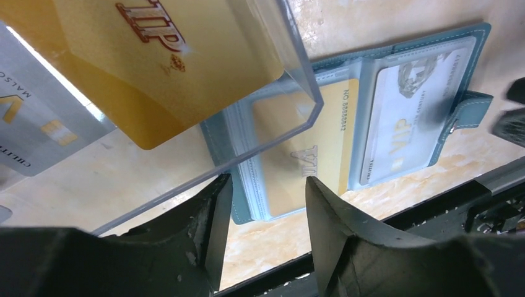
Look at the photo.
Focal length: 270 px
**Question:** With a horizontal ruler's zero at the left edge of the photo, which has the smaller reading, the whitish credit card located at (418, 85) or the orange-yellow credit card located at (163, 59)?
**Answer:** the orange-yellow credit card

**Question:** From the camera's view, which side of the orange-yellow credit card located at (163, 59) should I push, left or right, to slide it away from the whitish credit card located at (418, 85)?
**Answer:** right

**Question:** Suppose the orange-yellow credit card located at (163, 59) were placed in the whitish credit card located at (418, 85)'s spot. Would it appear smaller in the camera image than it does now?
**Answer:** yes

